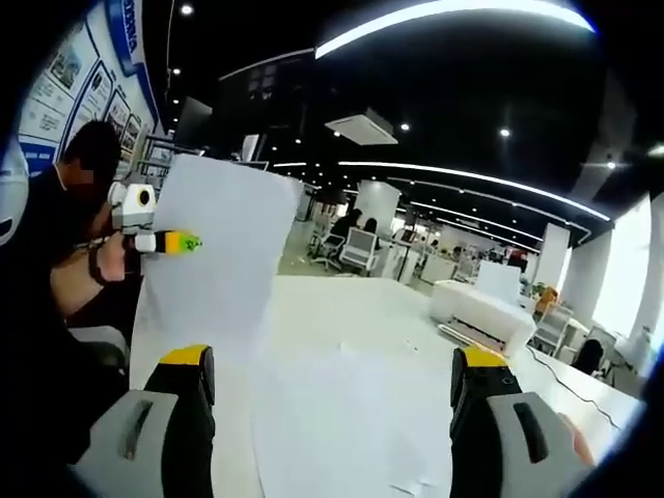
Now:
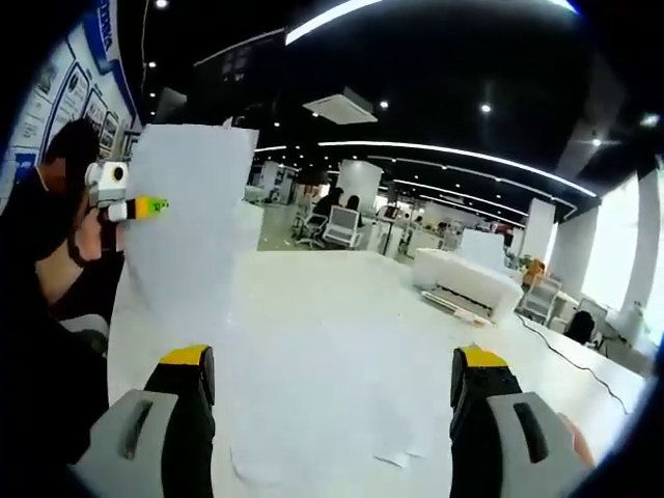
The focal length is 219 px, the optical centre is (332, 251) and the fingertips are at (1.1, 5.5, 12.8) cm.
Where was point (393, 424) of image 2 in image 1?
[407, 456]
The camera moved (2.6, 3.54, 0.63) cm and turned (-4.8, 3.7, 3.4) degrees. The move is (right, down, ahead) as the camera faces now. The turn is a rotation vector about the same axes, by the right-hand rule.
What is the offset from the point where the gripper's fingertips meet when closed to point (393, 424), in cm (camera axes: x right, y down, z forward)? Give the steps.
Same point in image 1: (407, 456)
Lens distortion: too large to triangulate
Estimated depth ~ 20.0 cm
Right of the camera ~ 7.6 cm
Down from the camera ~ 21.5 cm
Offset = (right, down, depth) - fingertips = (7.6, 21.5, 20.0) - (1.1, 5.5, 12.8) = (6.5, 16.0, 7.2) cm
Between the fingers? no
